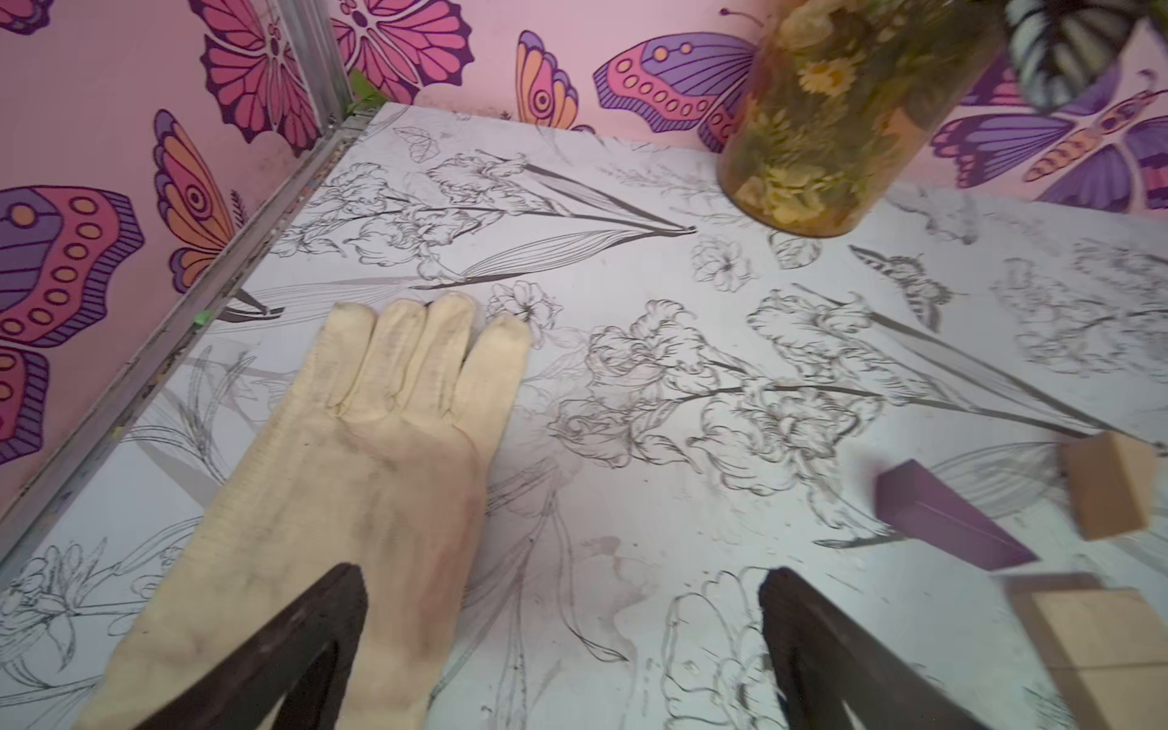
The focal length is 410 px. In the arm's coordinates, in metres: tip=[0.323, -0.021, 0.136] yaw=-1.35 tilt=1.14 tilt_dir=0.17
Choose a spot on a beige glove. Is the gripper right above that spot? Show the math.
Beige glove: at (354, 475)
Where the gripper would land: (539, 647)
Gap right in the picture ≈ -0.101 m
Gap up in the picture ≈ 0.071 m
Picture right, in the arm's axes = (cos(yaw), sin(yaw)) = (cos(-1.35), sin(-1.35)) = (0.219, -0.976)
Picture up, in the arm's axes = (-sin(yaw), cos(yaw)) = (0.976, 0.219)
Move = gap right × picture right + gap up × picture up = -0.101 × (0.219, -0.976) + 0.071 × (0.976, 0.219) = (0.047, 0.114) m
Goal = tip + move = (0.323, -0.021) + (0.047, 0.114) = (0.370, 0.093) m
Distance to move = √(0.047² + 0.114²) = 0.123 m
Lined up (within 0.02 m)? 0.123 ≥ 0.02, so no
